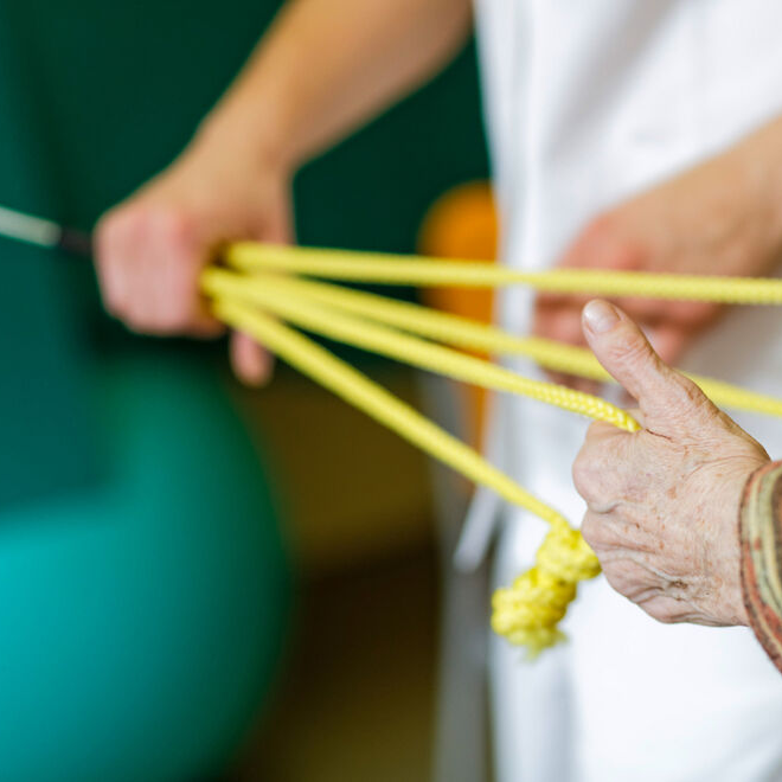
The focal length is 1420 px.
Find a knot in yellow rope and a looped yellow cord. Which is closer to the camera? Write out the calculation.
Knot in yellow rope: at (544, 590), depth ≈ 67.6 cm
Looped yellow cord: at (388, 338), depth ≈ 81.5 cm
Depths: 67.6 < 81.5
Closer: knot in yellow rope
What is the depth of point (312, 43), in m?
1.074
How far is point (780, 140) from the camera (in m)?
0.844
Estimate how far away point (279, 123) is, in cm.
105.0
